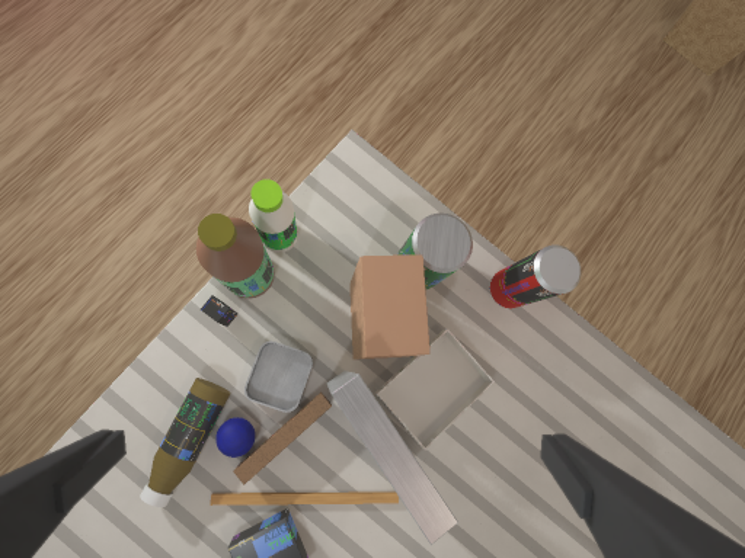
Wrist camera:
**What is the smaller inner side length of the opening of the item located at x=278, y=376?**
2.4 inches

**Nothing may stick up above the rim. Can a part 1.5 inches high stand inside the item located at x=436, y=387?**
No

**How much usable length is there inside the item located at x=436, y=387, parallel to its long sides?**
4.5 inches

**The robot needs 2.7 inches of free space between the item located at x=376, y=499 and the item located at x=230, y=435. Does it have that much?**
No

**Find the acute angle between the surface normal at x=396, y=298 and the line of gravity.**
0 deg

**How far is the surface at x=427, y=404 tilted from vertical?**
90 deg

